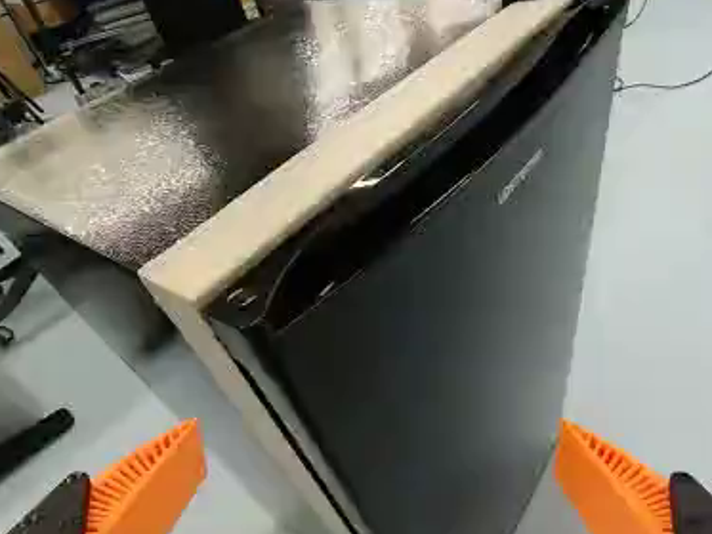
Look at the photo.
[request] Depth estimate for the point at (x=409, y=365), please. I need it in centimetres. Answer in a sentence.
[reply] The point at (x=409, y=365) sits 28.5 centimeters from the camera.
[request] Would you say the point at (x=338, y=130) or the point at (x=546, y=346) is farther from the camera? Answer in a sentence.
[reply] Out of the point at (x=338, y=130) and the point at (x=546, y=346), the one further from the camera is the point at (x=546, y=346).
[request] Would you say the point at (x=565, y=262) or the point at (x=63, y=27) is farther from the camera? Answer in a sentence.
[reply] Looking at the point at (x=565, y=262) and the point at (x=63, y=27), the one further back is the point at (x=63, y=27).
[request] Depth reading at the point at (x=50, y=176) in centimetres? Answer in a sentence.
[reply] The point at (x=50, y=176) has a depth from the camera of 36.1 centimeters.
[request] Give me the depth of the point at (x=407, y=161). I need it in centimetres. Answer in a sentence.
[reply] Relative to the camera, the point at (x=407, y=161) sits at a depth of 26.2 centimeters.
